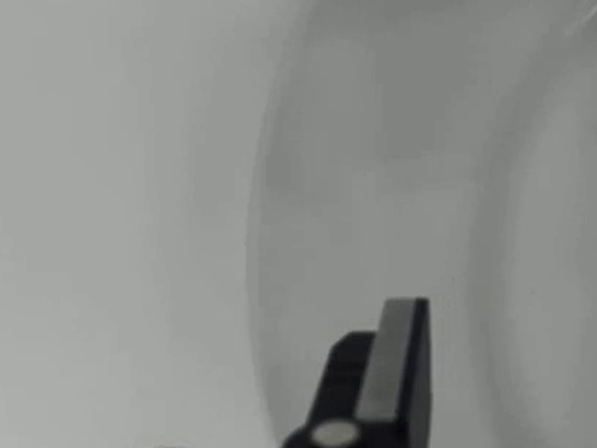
- Q: distance between the spot at <537, 438> and the spot at <342, 124> in m? Leave out the unit.
= 0.073
- Farther one, the spot at <342, 124> or the spot at <22, 394>?
= spot at <22, 394>
- The spot at <180, 73> is how far from the spot at <459, 367> in m? Leave out the unit.
= 0.083
